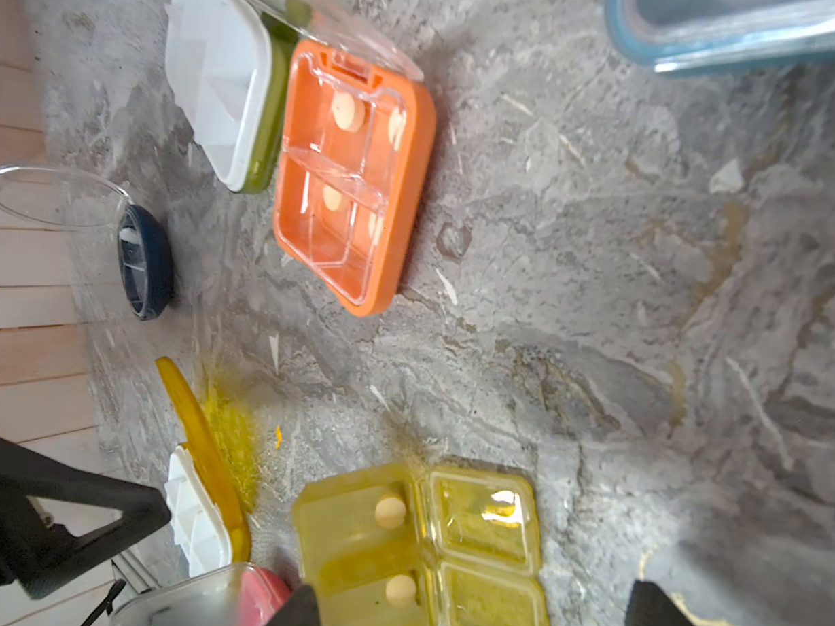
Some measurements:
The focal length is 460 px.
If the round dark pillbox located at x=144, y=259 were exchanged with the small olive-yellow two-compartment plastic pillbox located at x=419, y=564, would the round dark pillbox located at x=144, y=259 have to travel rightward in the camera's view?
Yes.
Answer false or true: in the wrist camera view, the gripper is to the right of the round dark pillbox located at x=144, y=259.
True.
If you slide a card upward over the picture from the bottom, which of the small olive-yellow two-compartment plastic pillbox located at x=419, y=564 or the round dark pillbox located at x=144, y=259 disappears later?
The round dark pillbox.
